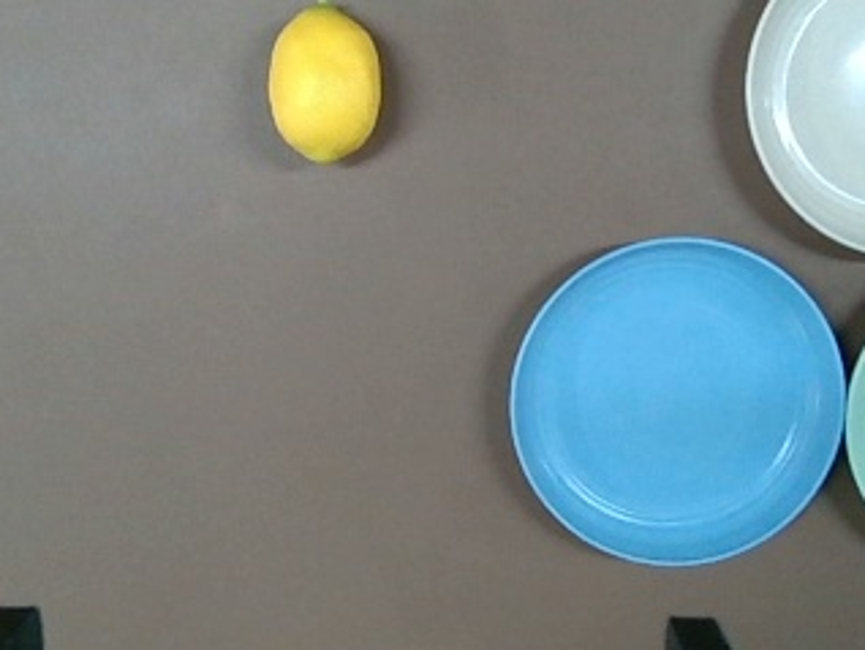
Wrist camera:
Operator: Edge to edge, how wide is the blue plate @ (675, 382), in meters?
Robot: 0.193 m.
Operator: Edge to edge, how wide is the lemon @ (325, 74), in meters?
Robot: 0.062 m.
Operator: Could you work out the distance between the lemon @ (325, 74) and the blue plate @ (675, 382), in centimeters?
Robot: 27.7 cm.
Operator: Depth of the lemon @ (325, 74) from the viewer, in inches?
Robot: 22.7 in.
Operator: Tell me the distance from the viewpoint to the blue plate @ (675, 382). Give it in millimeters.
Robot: 637 mm.
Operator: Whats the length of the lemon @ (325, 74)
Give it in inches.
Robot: 3.5 in.
